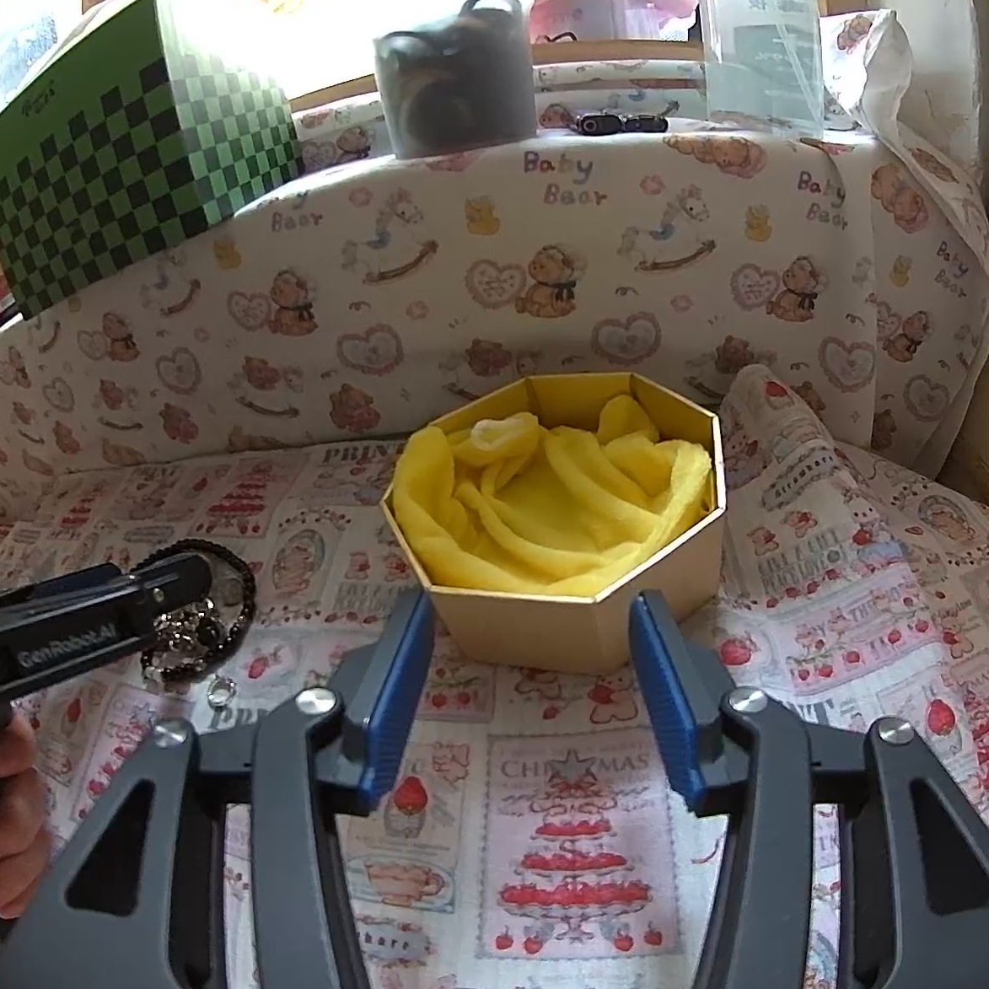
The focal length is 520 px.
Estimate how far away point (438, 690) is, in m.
0.161
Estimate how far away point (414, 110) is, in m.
0.198
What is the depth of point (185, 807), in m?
0.049
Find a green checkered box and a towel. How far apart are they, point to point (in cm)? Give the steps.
Green checkered box: pixel (154, 126), depth ≈ 14.3 cm
Towel: pixel (510, 503), depth ≈ 21.1 cm
Gap in the image plane ≈ 22.9 cm
Depth gap = 21.1 − 14.3 = 6.8 cm
Distance = √(gap in the image plane² + depth gap²) = √(22.9² + 6.8²) = 23.9 cm
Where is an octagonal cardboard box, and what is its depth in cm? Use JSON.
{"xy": [510, 629], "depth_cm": 14.8}
